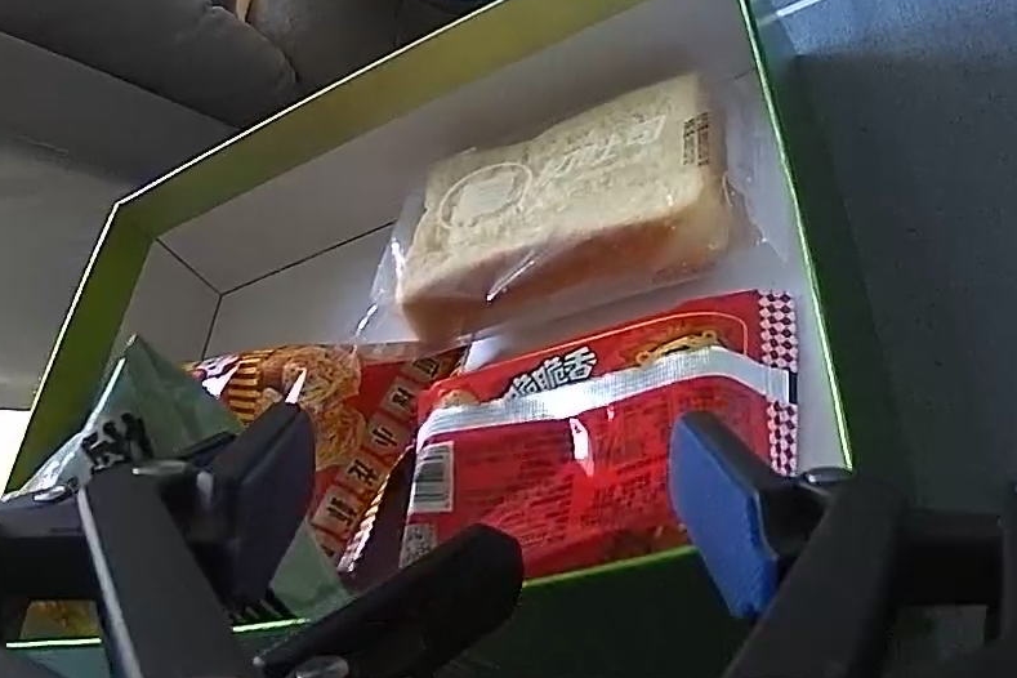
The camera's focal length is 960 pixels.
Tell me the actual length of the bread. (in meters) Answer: 0.103m
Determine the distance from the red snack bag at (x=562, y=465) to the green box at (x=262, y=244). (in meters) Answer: 0.209m
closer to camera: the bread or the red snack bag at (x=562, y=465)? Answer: the red snack bag
